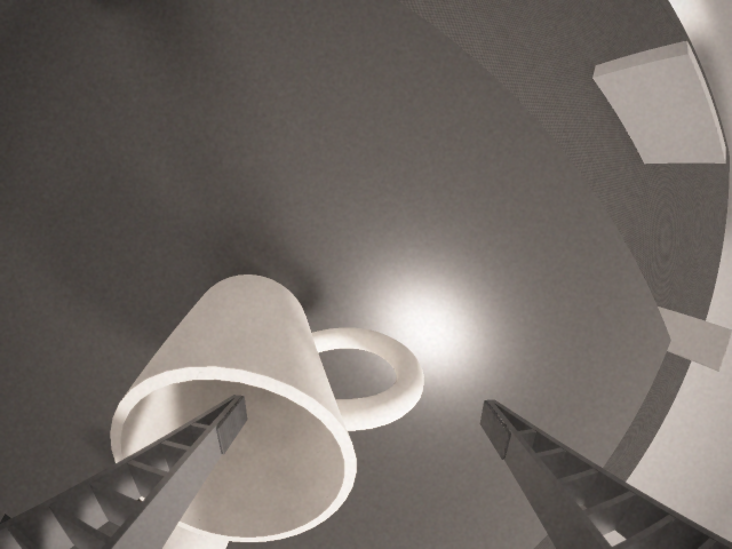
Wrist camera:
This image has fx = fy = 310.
Question: Verify: the spot at pixel (364,438) has smaller depth from the camera than the mug at (279,435). (yes/no)
Answer: No

Question: Verify: the spot at pixel (70,263) has smaller depth from the camera than the spot at pixel (285,523). (yes/no)
Answer: No

Question: Distance of the spot at pixel (104,424) from camera < 30 cm? (yes/no)
Answer: Yes

Question: camera to the spot at pixel (47,367) distance pls
Reply in plain English.
Answer: Its depth is about 12 cm.

Question: Measure how far the mug at (279,435) and the spot at pixel (285,523) are from each other. Reply in plain English.
Answer: Just about 5 cm.

